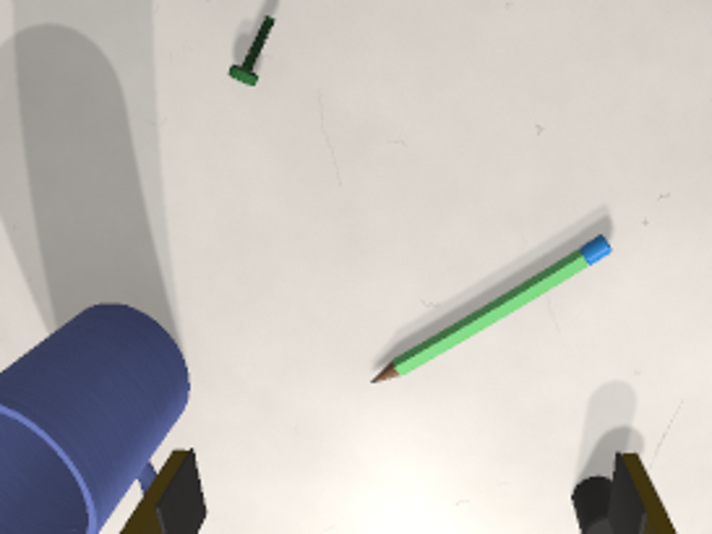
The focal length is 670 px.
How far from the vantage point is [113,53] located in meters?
0.263

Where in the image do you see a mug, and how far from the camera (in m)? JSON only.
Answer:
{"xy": [92, 420], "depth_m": 0.224}

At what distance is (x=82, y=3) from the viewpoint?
0.847 ft

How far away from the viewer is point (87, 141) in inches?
10.86

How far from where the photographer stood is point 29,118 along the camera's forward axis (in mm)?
277

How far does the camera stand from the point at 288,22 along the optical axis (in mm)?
249

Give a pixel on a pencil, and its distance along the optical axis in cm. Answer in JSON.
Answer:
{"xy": [496, 308], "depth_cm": 26.4}

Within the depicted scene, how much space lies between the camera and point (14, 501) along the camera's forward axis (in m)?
0.240

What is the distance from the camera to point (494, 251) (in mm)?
266

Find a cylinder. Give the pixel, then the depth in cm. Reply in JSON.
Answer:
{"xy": [593, 511], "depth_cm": 26.8}

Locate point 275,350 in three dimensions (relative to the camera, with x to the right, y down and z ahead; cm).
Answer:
(-3.6, 3.7, 29.2)

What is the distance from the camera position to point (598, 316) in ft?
0.879

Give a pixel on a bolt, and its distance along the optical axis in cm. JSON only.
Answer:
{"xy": [254, 53], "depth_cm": 24.7}

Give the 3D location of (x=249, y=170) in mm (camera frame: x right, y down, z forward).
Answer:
(-44, -39, 269)
